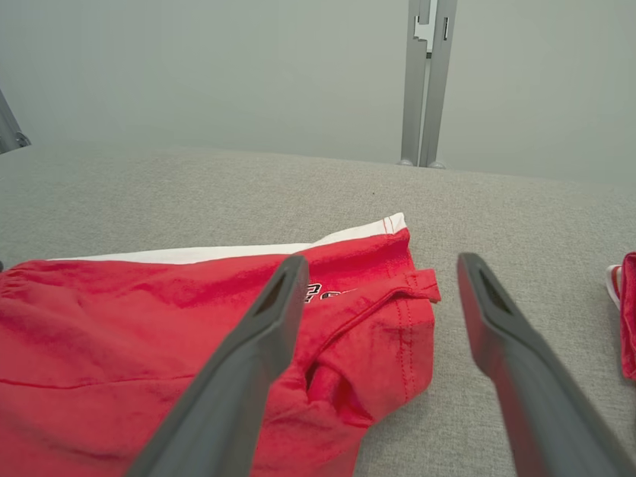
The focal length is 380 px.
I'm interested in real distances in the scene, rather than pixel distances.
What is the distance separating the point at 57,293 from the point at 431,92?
2.118 feet

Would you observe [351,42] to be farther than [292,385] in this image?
Yes

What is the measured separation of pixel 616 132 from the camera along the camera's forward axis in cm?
60.8

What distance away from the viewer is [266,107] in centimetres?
79.5

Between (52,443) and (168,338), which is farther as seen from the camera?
(168,338)

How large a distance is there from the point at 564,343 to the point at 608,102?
58.2 centimetres

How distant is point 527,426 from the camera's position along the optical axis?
0.199ft

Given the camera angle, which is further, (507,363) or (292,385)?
(292,385)

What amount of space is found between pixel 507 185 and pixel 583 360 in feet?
0.804

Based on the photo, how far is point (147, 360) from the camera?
0.597 ft

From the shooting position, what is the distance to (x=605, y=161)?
64.3 cm

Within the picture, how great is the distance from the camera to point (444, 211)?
1.204ft

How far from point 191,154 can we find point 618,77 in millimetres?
694

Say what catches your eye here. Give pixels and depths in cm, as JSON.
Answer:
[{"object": "leg hem", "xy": [405, 343], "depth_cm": 18.7}]

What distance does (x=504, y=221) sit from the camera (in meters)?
0.348

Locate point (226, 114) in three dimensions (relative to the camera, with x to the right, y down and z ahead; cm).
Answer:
(-19.4, -26.6, 83.2)

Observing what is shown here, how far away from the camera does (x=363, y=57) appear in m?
0.679

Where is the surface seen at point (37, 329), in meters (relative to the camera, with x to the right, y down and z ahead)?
(-0.143, 0.047, 0.208)
